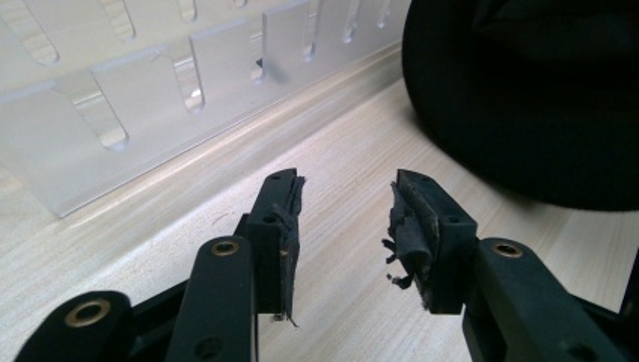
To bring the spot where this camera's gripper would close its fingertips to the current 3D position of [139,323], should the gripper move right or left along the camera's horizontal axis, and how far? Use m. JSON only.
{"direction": "left", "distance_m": 0.045}

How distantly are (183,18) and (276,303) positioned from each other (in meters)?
0.18

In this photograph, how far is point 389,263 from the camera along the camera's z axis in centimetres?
16.4

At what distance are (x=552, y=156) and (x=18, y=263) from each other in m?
0.26

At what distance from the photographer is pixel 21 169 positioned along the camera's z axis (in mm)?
120

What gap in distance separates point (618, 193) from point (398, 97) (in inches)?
5.49

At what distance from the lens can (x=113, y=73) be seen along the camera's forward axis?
0.12 m

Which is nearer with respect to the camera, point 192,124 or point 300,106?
point 192,124

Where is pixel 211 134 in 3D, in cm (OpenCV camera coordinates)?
(-6.1, -2.6, 18.5)

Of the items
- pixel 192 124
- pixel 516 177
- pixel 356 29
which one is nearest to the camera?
pixel 192 124

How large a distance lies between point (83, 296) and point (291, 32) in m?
0.15

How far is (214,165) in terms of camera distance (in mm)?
179

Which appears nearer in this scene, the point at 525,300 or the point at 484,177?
the point at 525,300

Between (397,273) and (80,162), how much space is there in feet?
0.50

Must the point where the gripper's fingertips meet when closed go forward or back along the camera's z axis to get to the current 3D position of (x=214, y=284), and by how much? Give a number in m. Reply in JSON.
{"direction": "back", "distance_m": 0.051}

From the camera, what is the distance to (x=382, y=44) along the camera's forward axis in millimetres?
260

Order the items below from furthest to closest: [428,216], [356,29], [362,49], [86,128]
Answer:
1. [362,49]
2. [356,29]
3. [86,128]
4. [428,216]

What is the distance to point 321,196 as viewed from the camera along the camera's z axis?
0.593ft

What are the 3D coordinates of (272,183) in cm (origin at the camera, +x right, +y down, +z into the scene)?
(-1.4, 0.1, 9.7)

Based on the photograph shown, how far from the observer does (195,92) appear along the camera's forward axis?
0.508ft

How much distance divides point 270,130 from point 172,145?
2.25 inches

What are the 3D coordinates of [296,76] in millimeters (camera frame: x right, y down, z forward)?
(-15, -66, 205)

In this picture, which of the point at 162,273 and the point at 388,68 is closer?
the point at 162,273

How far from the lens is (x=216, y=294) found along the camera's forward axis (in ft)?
0.20

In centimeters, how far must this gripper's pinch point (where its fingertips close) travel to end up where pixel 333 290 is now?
5.9

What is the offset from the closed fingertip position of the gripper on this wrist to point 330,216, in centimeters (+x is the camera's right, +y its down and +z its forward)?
(-0.4, 1.1, 6.2)

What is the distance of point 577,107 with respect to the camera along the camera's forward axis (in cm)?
17.1
